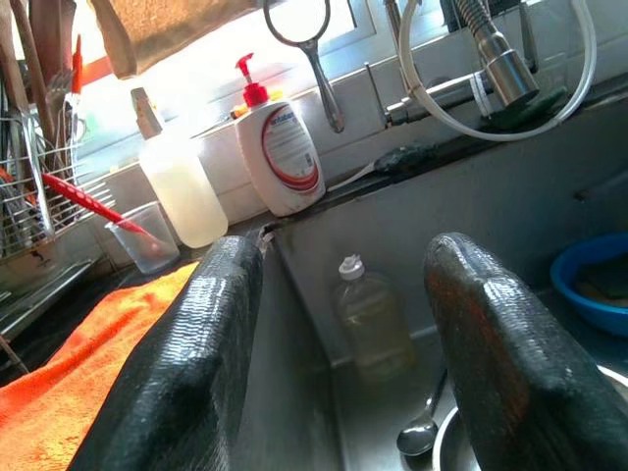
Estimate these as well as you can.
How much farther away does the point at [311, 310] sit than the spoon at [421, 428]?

113 mm behind.

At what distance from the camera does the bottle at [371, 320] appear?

I'd say 469 mm.

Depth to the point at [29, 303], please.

The camera is 424 mm from the point at [29, 303].

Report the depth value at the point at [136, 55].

The point at [136, 55] sits about 473 mm away.

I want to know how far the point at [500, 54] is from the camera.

I'd say 257 mm.

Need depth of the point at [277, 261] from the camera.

454 mm from the camera.

